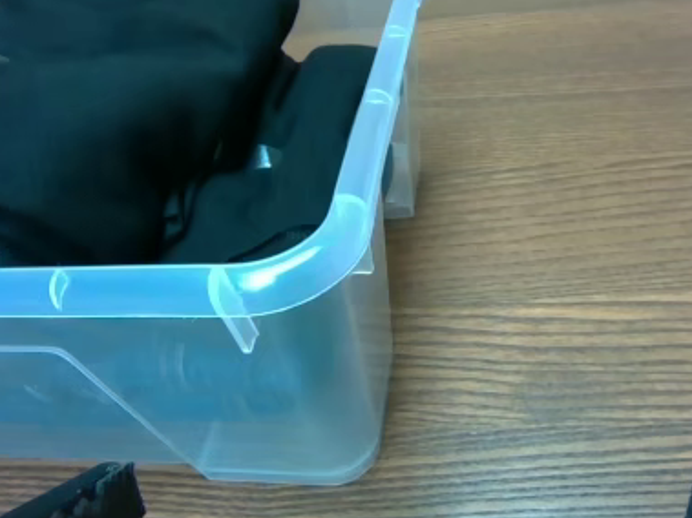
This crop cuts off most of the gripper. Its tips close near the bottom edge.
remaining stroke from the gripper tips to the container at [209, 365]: 0.077 m
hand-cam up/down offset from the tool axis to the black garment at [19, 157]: Up 0.029 m
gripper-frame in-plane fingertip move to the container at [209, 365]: Left 0.061 m / down 0.025 m
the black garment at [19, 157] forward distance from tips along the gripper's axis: 0.114 m
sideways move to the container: Left 0.061 m
